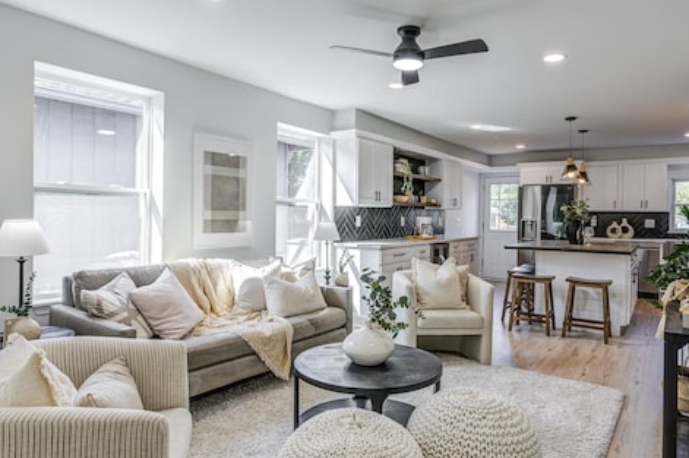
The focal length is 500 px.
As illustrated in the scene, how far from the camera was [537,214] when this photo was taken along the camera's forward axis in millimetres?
8483

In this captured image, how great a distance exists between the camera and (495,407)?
2200 mm

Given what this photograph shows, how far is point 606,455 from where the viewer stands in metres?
2.64

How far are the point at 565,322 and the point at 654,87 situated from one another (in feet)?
8.02

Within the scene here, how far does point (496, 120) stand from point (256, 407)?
4.73 metres

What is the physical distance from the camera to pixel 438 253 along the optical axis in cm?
729

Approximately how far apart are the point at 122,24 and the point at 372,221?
13.5 feet

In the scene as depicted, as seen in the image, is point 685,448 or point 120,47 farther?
point 120,47

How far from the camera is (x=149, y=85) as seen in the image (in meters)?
3.99

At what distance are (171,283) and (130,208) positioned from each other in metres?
0.97

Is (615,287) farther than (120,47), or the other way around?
(615,287)

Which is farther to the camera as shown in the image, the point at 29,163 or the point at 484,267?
the point at 484,267

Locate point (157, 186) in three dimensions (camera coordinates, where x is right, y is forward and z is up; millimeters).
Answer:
(-1541, 4149, 352)

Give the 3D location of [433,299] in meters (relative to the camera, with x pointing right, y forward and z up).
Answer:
(0.77, 4.28, -0.60)

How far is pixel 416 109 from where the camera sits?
19.0ft

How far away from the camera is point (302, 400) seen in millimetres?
3355

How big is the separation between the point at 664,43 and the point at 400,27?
1942 millimetres

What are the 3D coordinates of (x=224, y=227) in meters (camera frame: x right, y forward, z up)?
(-1.11, 4.65, 0.02)

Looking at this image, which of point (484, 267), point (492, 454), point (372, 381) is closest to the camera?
point (492, 454)

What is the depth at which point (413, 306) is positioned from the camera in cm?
414

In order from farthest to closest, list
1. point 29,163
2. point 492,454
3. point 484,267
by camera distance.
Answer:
1. point 484,267
2. point 29,163
3. point 492,454

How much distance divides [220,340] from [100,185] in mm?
1633

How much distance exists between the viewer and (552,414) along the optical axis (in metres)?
3.13
